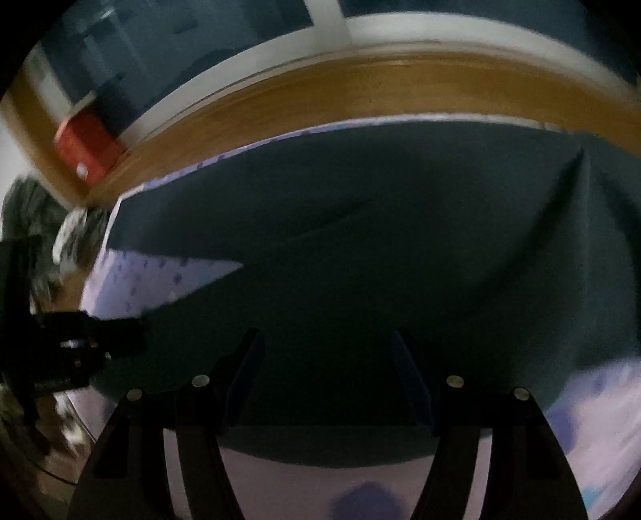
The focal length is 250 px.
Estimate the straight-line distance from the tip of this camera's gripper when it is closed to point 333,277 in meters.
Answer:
0.050

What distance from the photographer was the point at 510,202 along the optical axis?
14.9 cm

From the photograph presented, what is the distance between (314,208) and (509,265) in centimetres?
15.8

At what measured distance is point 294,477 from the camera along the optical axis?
0.110 metres

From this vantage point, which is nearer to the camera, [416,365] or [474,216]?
[416,365]

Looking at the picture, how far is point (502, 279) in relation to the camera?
12.9 cm

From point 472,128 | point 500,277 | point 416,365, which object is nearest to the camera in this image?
point 416,365

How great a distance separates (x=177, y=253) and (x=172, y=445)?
20.3 cm

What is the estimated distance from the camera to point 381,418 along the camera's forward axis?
0.118m

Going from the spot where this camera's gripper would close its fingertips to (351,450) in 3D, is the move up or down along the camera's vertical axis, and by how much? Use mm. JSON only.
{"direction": "down", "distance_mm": 69}

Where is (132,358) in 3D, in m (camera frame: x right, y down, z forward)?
(-0.215, 0.100, 0.196)

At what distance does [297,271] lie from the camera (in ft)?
0.593

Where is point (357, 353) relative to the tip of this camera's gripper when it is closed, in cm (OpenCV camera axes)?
(1.8, 1.5, 1.2)

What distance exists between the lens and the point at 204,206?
0.255m

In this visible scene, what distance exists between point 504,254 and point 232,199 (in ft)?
0.837

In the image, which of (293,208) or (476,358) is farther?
(293,208)

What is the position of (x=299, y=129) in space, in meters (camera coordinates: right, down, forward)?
(-0.030, -0.157, 0.243)

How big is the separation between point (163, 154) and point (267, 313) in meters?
0.319

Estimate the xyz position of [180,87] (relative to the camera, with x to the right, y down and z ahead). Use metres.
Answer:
(-0.274, -0.343, 0.306)

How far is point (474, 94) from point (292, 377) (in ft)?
0.981

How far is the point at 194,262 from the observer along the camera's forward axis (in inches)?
8.75

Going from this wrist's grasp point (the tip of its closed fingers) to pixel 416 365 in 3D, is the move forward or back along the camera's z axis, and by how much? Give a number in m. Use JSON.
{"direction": "back", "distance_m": 0.037}

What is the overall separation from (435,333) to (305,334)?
0.083m

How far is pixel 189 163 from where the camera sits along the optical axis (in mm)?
298

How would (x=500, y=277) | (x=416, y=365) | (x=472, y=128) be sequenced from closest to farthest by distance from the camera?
(x=416, y=365) → (x=500, y=277) → (x=472, y=128)

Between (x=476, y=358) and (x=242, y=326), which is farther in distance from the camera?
(x=242, y=326)

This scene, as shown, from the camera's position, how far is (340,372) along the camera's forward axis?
13.8 cm
